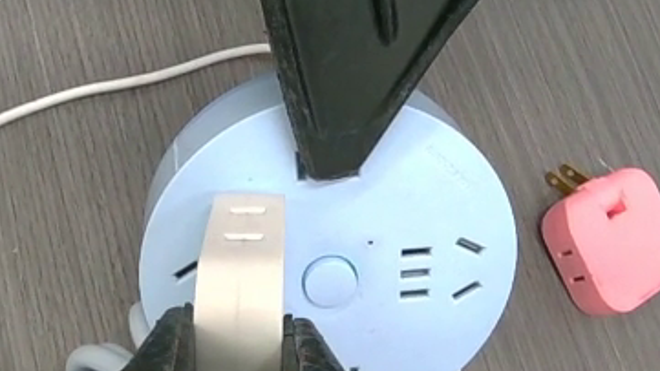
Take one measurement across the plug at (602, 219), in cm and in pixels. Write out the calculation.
Actual size ≈ 6.7 cm
Edge pixels: (580, 172), (642, 302)
Size in pixels = √((642 - 580)² + (302 - 172)²) = 144 px
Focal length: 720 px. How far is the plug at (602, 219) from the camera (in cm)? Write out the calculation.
Distance from the camera = focal length · actual size / size in pixels = 720 · 6.7 / 144 = 33.5 cm
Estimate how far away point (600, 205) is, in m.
0.32
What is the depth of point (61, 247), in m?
0.25
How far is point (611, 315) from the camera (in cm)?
32.9
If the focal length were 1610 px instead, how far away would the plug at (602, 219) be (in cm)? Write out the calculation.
Distance from the camera = focal length · actual size / size in pixels = 1610 · 6.7 / 144 = 74.9 cm
